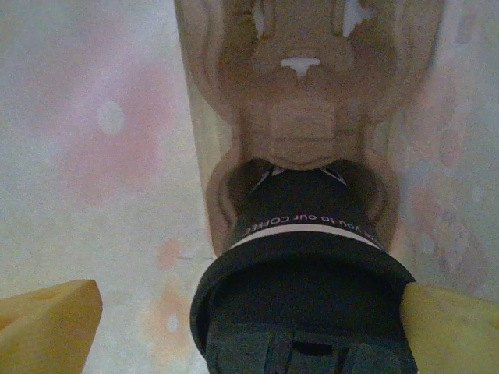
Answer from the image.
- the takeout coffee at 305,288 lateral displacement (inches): 0.6 right
